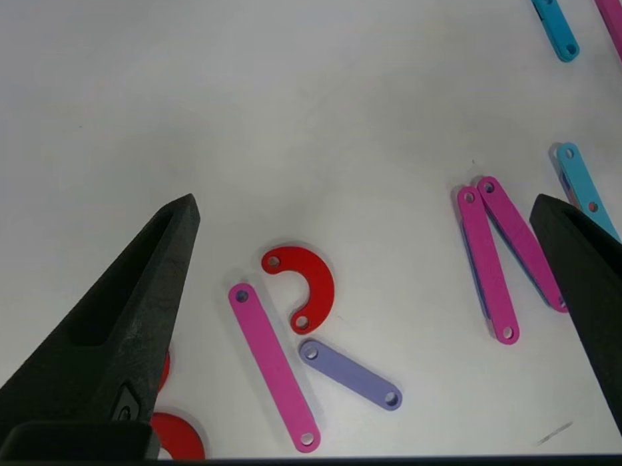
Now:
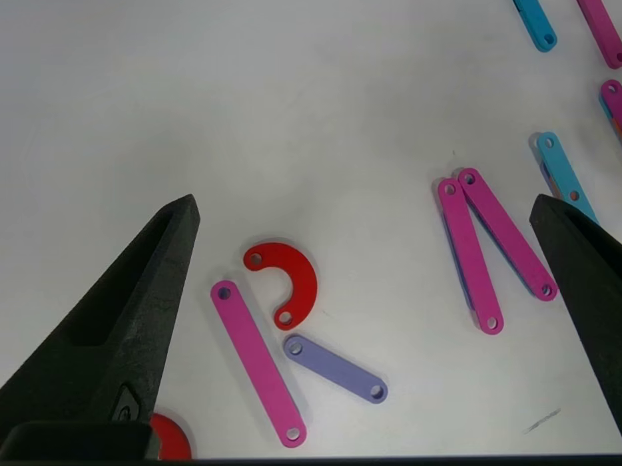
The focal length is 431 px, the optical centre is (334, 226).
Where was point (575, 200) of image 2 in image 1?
[593, 211]
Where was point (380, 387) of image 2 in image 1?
[395, 394]
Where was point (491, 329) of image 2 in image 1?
[506, 338]
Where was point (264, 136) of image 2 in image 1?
[285, 139]
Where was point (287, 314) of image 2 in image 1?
[303, 318]
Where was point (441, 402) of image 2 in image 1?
[454, 411]
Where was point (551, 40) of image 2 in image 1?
[573, 50]
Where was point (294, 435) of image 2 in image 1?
[307, 440]
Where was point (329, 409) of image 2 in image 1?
[343, 415]
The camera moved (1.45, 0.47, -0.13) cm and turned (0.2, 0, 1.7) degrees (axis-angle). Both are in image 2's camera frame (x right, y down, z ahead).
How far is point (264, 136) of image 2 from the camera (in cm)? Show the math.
In image 1: (285, 139)
Lens distortion: small
Corrected for the turn = (285, 139) rotated by (-0.2, 0, -1.7) degrees = (282, 142)
Parallax in x = 282 - 264 = 18 px
Pixels from centre = 282 - 334 = -52 px
Depth = (focal length · move right - pixels from centre · move ahead) / parallax = (431 · 1.45 - (-52) · (-0.13)) / 18 = (624.95 - 6.76) / 18 = 618.19 / 18 = 34.3 cm
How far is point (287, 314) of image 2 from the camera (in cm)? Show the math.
In image 1: (303, 318)
Lens distortion: small
Corrected for the turn = (303, 318) rotated by (-0.2, 0, -1.7) degrees = (306, 320)
Parallax in x = 306 - 287 = 19 px
Pixels from centre = 306 - 334 = -28 px
Depth = (focal length · move right - pixels from centre · move ahead) / parallax = (431 · 1.45 - (-28) · (-0.13)) / 19 = (624.95 - 3.64) / 19 = 621.31 / 19 = 32.7 cm
